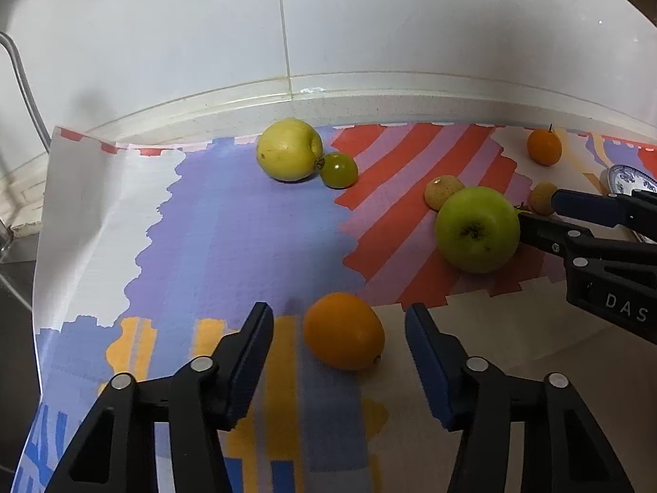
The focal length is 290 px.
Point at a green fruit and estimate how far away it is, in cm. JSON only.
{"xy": [338, 167], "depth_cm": 20.4}
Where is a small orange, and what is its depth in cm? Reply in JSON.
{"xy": [543, 144], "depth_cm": 22.7}
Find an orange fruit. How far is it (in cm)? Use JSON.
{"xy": [343, 332], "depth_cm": 11.2}
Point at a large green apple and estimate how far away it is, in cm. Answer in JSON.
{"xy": [477, 229], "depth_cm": 13.4}
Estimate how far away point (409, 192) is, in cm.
21.3
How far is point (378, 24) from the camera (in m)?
0.21
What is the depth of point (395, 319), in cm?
14.4
